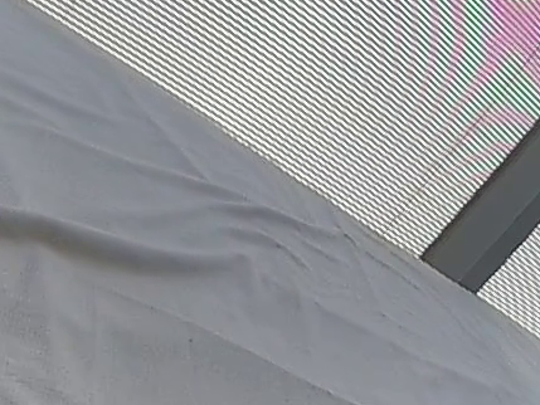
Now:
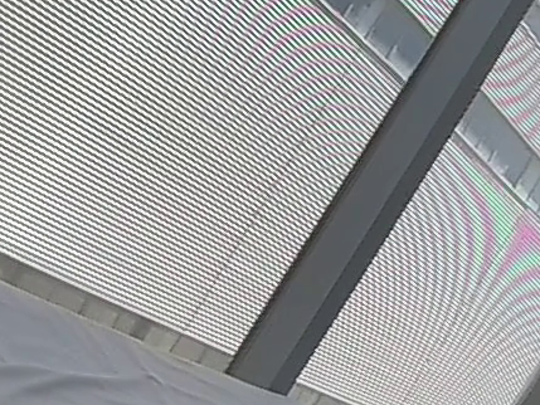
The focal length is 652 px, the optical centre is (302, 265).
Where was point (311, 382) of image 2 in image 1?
[491, 300]
